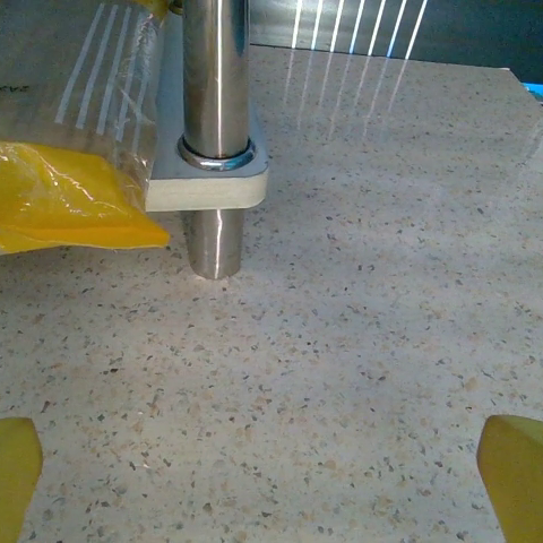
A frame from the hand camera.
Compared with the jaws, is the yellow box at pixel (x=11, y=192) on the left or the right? left
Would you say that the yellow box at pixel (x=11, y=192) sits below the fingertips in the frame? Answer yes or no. no
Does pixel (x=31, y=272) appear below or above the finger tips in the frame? above
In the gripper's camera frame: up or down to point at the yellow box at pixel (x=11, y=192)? up
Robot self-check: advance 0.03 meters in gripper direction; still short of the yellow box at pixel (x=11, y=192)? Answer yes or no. yes
